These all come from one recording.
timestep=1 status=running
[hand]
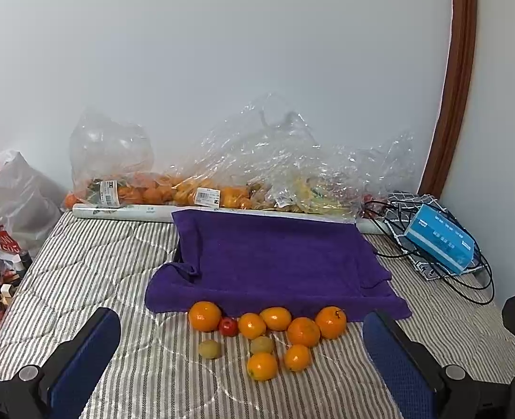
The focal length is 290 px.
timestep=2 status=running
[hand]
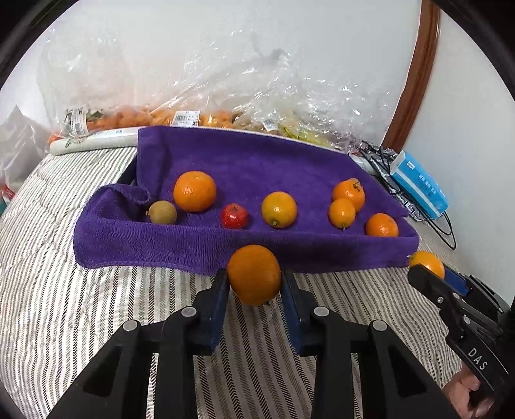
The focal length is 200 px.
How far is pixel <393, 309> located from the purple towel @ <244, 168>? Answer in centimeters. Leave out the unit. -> 24.8
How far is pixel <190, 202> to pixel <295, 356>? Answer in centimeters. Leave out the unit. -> 14.9
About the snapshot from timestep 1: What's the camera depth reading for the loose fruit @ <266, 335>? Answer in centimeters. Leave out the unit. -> 35.5
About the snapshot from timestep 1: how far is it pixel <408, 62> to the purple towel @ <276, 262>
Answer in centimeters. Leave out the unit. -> 61.2
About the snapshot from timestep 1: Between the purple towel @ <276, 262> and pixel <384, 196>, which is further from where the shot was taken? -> pixel <384, 196>
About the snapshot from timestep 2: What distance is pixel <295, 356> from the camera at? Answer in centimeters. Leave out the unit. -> 11.1
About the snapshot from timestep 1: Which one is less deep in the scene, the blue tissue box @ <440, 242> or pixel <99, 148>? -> pixel <99, 148>
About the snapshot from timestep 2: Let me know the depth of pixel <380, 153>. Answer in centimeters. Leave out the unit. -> 37.4
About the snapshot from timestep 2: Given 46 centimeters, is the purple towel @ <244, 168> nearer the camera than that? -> Yep.
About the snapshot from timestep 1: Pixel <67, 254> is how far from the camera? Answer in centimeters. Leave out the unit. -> 42.8
